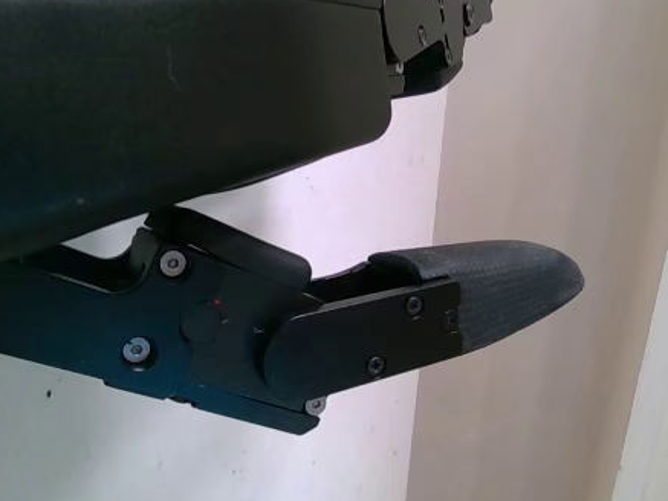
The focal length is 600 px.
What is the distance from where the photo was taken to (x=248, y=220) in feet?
0.833

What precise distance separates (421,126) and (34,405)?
0.384 meters

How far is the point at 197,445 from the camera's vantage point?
0.232 metres

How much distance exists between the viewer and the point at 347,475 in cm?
41.2

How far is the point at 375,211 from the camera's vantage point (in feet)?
1.316

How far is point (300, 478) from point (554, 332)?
1.101 feet

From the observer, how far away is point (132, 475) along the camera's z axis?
19.6 cm

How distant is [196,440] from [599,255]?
0.439m

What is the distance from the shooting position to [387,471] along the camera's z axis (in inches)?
20.25

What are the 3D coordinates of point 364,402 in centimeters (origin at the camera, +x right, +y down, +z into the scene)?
(2.2, 10.9, 43.0)

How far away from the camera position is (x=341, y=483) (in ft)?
1.310

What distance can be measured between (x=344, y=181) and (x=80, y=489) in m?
0.220

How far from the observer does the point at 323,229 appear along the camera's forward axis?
32.6 cm

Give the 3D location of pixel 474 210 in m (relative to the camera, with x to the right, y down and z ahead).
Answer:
(0.134, -0.038, 0.573)

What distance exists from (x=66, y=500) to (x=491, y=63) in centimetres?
49.3

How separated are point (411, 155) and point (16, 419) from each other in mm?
365

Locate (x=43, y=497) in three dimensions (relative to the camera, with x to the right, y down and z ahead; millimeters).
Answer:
(-80, 68, 163)

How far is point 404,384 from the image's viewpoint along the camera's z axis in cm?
54.4
